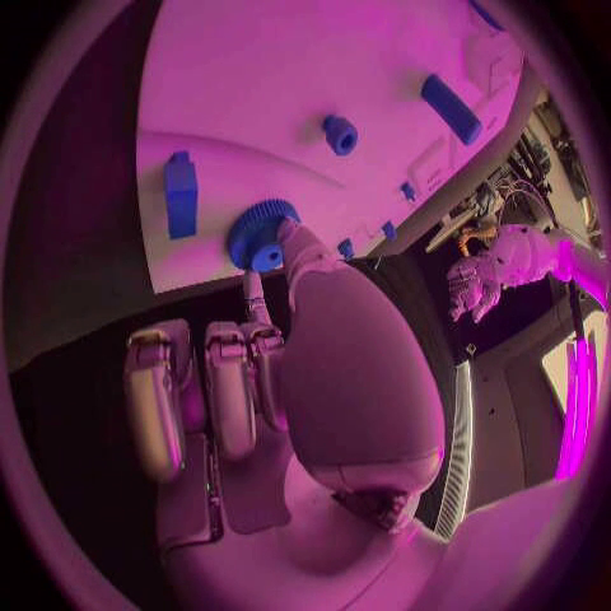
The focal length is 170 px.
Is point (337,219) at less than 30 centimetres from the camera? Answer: Yes
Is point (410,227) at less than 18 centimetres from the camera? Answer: No
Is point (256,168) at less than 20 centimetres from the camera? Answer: Yes
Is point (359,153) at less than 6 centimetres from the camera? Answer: No
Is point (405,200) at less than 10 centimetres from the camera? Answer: No
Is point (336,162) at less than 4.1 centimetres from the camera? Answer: No
